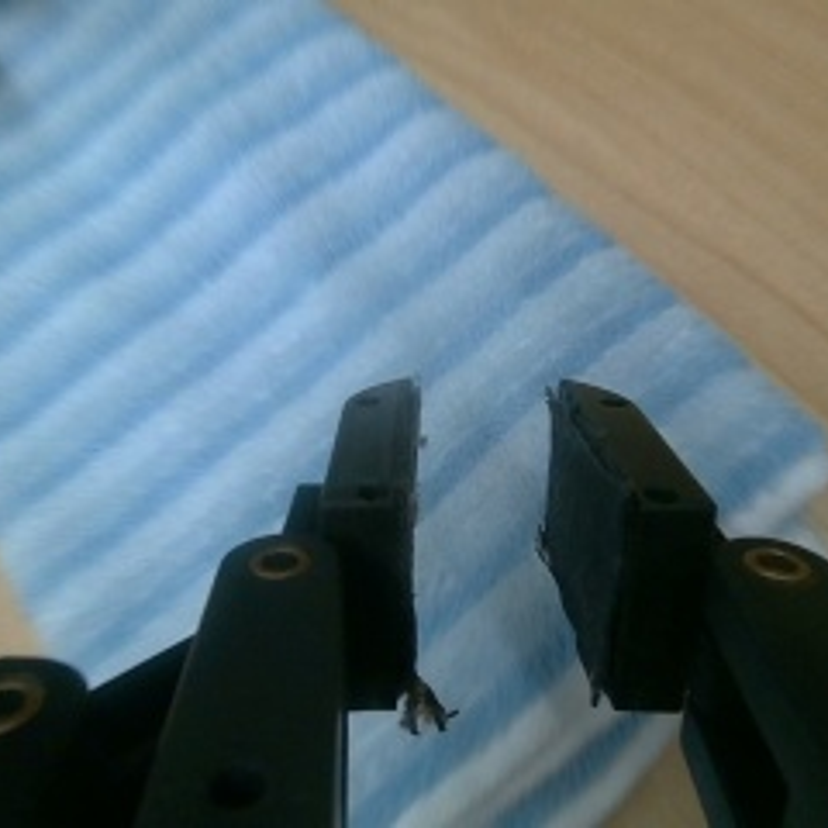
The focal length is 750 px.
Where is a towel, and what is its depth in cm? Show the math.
Pixel: (181, 294)
Edge pixels: (35, 619), (449, 111)
Span in the image = √((449 − 35)² + (619 − 111)²) = 655 px
Actual span ≈ 15.7 cm
Depth = focal length × actual span ÷ span in the image = 750 × 15.7 ÷ 655 = 18.0 cm
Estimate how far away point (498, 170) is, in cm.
18.8
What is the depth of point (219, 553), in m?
0.161
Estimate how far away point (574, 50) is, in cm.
20.1
